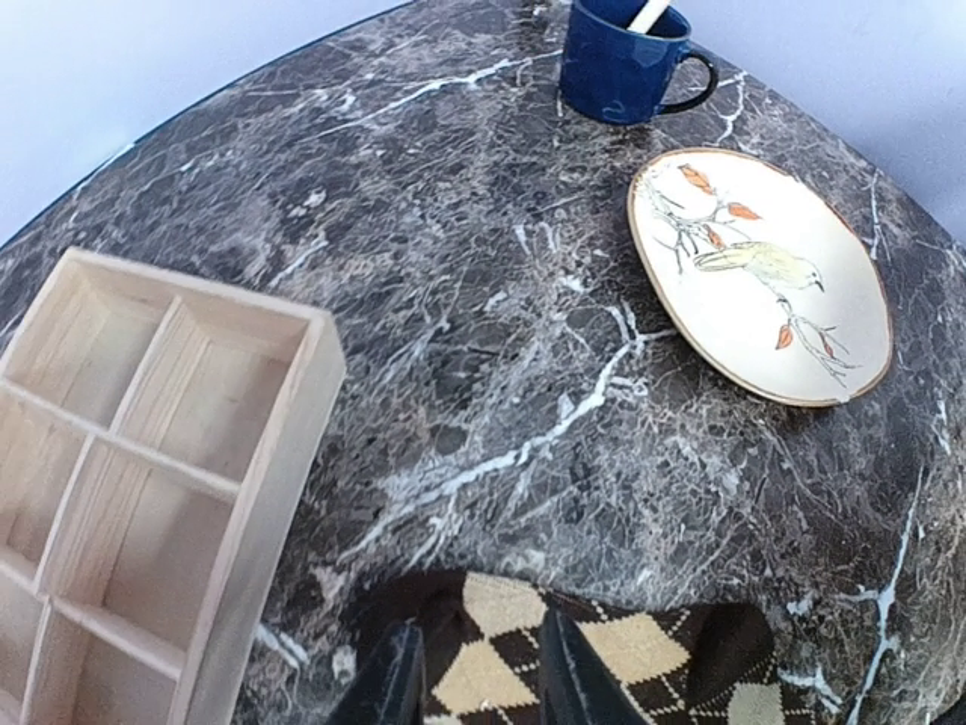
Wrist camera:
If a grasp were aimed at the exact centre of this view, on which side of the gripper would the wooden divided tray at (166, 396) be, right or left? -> left
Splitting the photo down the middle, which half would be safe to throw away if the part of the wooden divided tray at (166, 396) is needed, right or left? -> right
